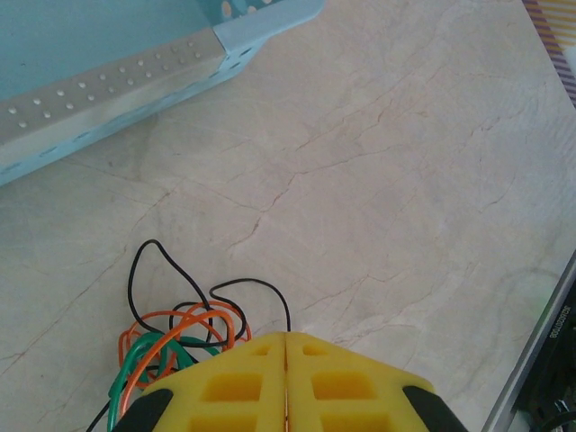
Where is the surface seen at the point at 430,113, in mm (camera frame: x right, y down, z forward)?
(127, -89, 303)

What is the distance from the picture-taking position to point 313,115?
0.244 metres

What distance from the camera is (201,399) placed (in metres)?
0.061

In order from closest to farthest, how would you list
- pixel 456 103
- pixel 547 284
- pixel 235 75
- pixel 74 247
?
1. pixel 74 247
2. pixel 235 75
3. pixel 456 103
4. pixel 547 284

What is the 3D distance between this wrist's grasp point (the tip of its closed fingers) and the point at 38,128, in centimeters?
8.9

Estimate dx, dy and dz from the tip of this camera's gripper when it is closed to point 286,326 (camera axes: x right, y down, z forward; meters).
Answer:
(0.001, 0.030, 0.118)

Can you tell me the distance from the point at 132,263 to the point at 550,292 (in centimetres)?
38.3

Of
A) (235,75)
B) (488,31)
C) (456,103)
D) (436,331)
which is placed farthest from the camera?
(488,31)

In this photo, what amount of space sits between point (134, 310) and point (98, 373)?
31mm

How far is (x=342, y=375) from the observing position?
70 mm

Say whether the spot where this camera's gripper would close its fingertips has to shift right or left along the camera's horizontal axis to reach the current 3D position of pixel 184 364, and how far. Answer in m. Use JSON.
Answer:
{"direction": "left", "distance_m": 0.046}

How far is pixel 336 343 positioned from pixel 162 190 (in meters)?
0.141

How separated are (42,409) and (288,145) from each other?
18.6cm

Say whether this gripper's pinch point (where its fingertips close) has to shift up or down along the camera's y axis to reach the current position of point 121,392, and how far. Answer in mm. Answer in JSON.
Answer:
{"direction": "down", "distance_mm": 36}

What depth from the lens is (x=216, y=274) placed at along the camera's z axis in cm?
19.6

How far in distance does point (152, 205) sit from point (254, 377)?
13.8 centimetres

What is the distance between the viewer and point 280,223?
8.62 inches

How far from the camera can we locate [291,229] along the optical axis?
0.222 m

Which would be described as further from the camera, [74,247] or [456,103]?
[456,103]

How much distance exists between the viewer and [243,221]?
208 mm

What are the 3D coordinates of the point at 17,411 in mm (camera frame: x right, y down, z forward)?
(-112, 82, 148)

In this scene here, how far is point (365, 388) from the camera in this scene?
67mm

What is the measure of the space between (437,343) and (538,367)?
0.412 feet

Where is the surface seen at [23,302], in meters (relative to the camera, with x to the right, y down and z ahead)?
(-0.114, 0.038, 0.154)

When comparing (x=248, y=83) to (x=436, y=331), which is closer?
(x=248, y=83)

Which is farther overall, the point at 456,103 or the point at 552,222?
the point at 552,222

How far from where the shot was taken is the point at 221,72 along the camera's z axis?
189 millimetres
